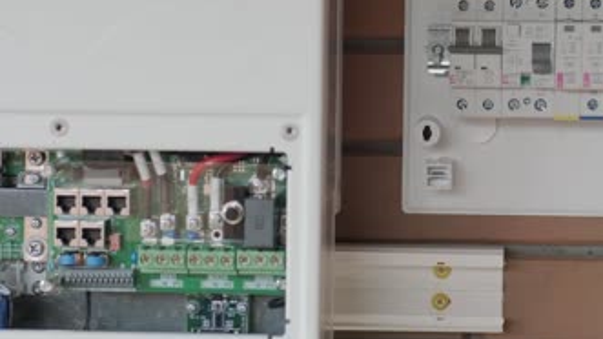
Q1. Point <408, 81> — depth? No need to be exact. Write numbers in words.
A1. One hundred six centimetres

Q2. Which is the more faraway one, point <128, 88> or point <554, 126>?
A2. Point <554, 126>

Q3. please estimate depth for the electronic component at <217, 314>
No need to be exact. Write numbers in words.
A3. Ninety-one centimetres

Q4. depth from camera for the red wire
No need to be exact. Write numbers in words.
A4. Ninety centimetres

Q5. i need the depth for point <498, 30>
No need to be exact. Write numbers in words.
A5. One hundred two centimetres

